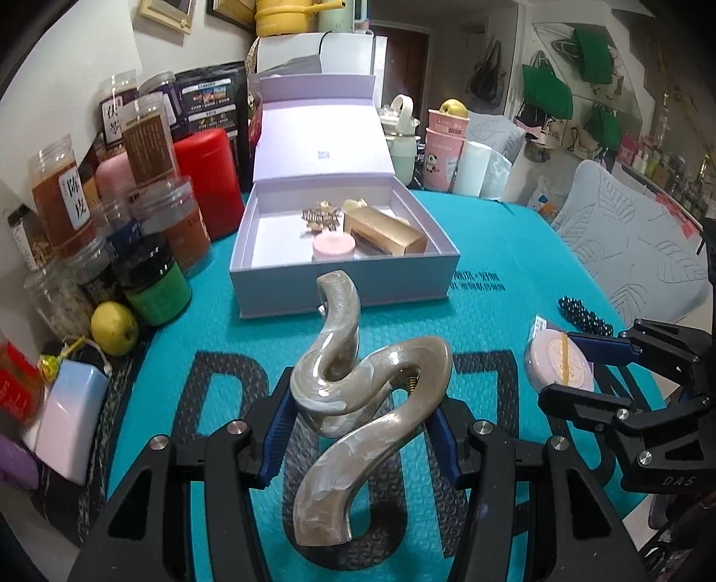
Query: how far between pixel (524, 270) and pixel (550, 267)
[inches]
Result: 2.5 in.
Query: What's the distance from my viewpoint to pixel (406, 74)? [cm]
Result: 274.7 cm.
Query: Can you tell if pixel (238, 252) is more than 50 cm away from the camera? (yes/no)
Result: No.
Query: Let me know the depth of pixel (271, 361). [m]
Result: 0.225 m.
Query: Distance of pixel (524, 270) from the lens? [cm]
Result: 34.7 cm.
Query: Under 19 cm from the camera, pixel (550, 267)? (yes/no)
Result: No.
